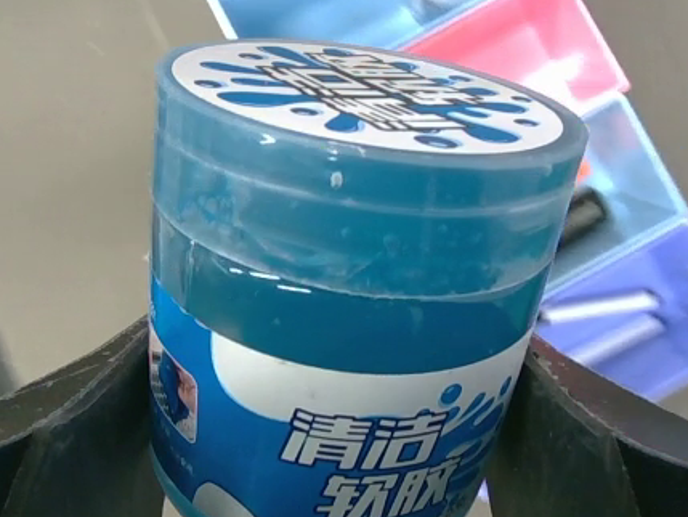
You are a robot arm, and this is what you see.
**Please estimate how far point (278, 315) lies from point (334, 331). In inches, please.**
0.3 inches

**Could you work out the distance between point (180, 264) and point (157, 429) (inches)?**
1.3 inches

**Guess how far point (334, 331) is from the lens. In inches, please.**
3.1 inches

